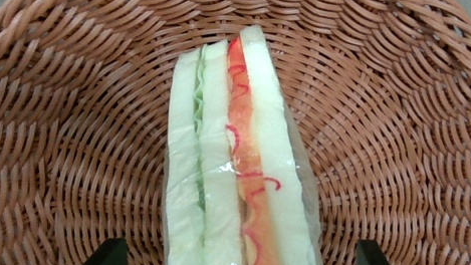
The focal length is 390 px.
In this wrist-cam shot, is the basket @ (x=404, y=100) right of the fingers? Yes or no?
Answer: Yes.
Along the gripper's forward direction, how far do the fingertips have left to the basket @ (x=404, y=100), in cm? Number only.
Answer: 7
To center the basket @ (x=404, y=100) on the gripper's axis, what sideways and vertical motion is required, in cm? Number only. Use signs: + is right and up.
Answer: 9, 5
